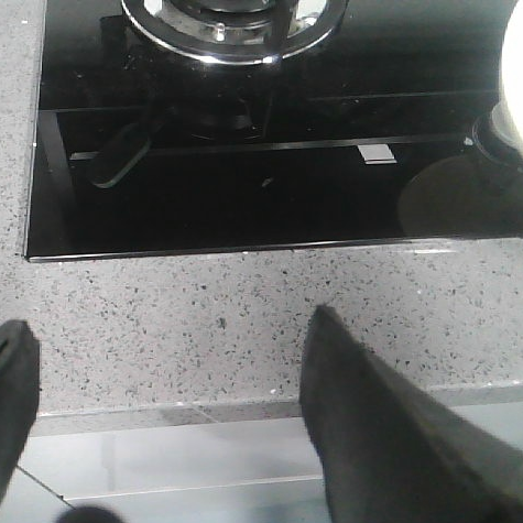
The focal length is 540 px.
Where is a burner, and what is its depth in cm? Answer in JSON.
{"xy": [213, 32], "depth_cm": 39.0}
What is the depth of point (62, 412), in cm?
26.4
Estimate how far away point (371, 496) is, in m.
0.085
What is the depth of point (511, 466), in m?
0.068
